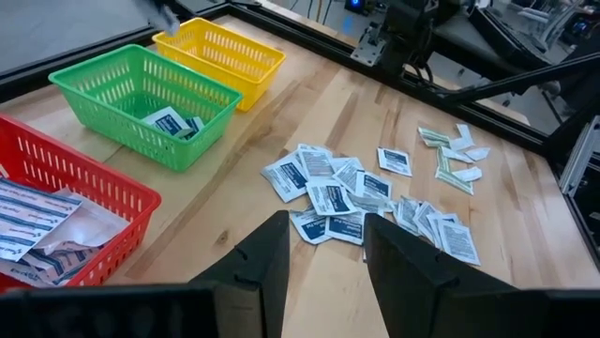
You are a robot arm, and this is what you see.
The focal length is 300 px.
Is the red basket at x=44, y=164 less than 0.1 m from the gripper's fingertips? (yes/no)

no

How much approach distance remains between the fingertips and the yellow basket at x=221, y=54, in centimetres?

~41.7 cm

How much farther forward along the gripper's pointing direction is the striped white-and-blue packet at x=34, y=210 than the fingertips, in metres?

~0.099 m

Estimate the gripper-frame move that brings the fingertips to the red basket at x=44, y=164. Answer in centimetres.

left 22.1 cm / down 2.3 cm / forward 13.5 cm

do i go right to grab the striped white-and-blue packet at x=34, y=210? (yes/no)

no

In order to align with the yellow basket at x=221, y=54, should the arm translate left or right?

left

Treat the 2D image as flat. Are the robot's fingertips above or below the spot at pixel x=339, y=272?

above

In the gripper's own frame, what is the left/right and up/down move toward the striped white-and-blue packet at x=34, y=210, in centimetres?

left 20.6 cm / down 4.6 cm

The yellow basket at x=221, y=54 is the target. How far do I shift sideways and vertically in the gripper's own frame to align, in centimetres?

left 14.0 cm / up 6.5 cm

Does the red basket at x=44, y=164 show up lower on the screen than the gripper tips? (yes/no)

no

